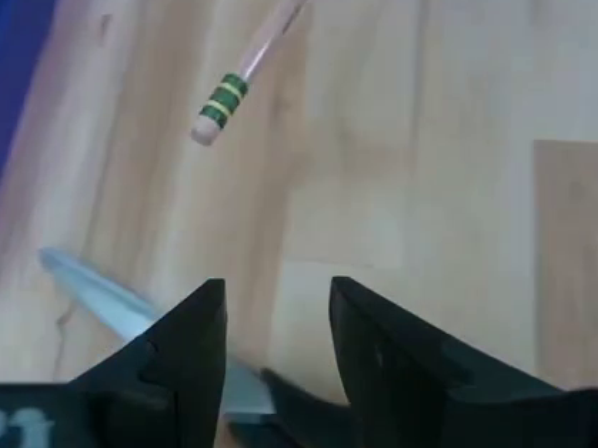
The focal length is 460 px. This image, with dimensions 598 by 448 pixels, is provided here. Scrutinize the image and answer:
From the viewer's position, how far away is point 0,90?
0.17 metres

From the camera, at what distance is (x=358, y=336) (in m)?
0.09

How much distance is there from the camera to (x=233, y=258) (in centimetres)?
17.1

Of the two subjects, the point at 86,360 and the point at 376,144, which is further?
the point at 376,144

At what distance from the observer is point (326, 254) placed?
0.17m

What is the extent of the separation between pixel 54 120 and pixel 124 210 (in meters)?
0.06

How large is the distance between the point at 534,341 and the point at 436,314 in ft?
0.10

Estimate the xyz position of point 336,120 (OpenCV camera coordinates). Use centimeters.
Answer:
(1.4, -4.1, 18.6)

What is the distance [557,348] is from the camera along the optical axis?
0.16 metres

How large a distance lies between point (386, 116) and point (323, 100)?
0.083ft

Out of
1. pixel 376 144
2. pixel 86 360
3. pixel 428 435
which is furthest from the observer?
pixel 376 144

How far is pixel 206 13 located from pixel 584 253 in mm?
175

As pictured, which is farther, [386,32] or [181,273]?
[386,32]

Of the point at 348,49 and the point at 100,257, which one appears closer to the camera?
the point at 100,257

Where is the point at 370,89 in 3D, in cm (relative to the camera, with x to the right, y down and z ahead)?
(2.8, -5.4, 18.9)

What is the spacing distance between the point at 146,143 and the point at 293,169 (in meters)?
0.06

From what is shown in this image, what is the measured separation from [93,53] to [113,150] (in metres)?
0.05

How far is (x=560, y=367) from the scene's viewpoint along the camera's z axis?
6.33 inches

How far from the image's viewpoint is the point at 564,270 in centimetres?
16.9

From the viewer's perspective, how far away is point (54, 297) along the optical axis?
0.548 feet

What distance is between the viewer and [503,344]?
163mm

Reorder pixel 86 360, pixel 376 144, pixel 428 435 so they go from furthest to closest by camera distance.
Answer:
pixel 376 144
pixel 86 360
pixel 428 435

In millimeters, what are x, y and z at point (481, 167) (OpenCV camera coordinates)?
(66, -21, 180)
